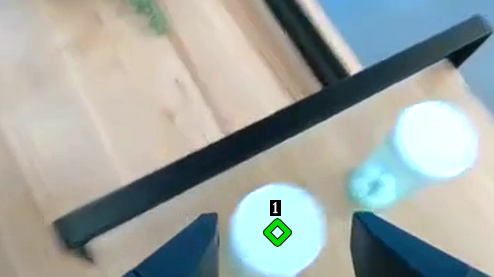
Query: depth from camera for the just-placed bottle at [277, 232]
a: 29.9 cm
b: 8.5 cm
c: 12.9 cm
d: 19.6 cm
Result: c
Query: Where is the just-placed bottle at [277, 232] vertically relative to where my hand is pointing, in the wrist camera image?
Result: down 1.1 cm
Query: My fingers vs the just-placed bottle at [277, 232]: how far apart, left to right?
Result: left 0.3 cm
